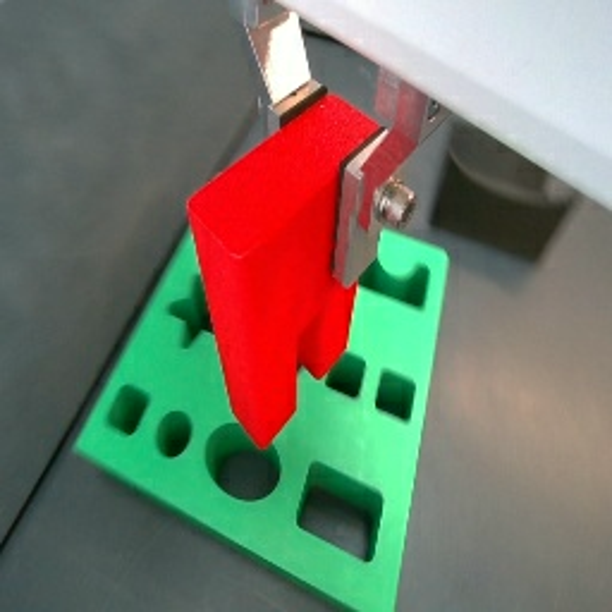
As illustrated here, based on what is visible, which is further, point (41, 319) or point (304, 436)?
point (41, 319)

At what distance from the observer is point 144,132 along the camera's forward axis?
396 mm

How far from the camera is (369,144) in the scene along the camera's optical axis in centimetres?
12.6

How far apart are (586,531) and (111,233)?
44.7 centimetres

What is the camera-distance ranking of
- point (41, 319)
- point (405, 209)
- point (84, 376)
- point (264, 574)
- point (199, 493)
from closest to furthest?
point (405, 209) → point (199, 493) → point (264, 574) → point (41, 319) → point (84, 376)

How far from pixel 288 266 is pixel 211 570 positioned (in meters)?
0.224

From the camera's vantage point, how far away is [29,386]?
0.295m

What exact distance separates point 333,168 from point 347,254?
2.5cm

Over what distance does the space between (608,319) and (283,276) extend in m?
0.387

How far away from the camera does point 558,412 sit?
32.3 centimetres

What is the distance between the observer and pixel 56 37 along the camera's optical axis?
0.332 meters

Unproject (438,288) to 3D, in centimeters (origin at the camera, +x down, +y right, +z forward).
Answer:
(-1.3, 11.9, 31.9)

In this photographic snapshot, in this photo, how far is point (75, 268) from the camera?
330 millimetres

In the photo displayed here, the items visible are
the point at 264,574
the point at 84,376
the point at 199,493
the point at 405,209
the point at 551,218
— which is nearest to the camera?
the point at 405,209

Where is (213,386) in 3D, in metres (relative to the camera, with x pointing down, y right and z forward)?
(0.044, -0.064, 0.283)

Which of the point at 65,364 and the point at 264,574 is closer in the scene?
the point at 264,574

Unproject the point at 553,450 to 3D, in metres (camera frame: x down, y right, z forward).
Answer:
(0.089, 0.212, 0.309)

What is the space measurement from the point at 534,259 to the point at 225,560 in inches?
14.40

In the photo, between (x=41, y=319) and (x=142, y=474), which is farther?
(x=41, y=319)

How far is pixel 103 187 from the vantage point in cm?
35.6

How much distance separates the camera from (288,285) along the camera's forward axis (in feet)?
0.428

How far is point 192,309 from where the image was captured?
328 millimetres

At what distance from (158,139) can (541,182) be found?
1.391 ft
